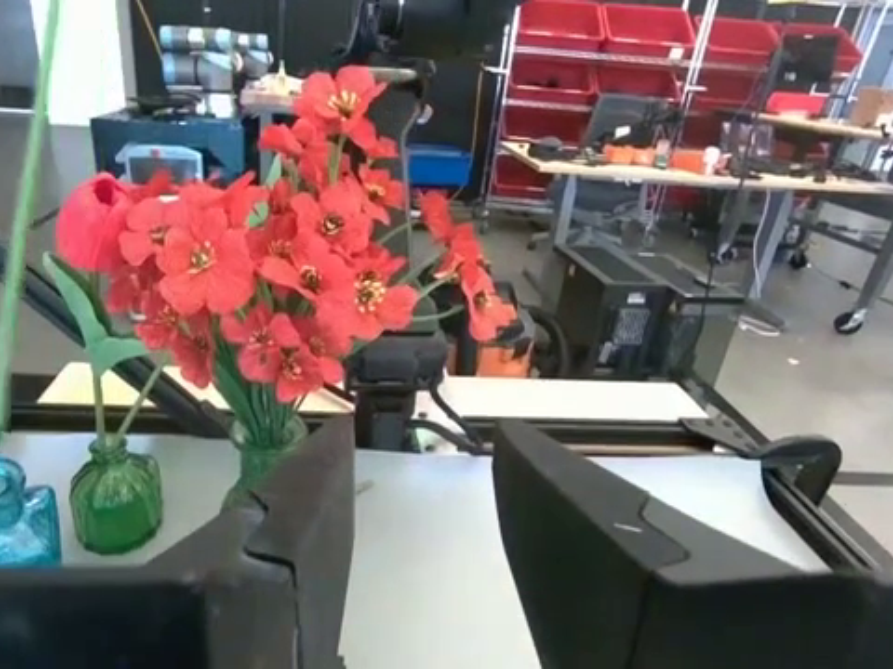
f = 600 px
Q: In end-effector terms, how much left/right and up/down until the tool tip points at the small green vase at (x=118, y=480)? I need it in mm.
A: The in-plane displacement between the gripper axis and the small green vase at (x=118, y=480) amounts to 199 millimeters left and 199 millimeters down.
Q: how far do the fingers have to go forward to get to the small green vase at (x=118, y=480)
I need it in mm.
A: Along the gripper's pointing direction, the small green vase at (x=118, y=480) lies ahead of the fingertips by 282 millimeters.
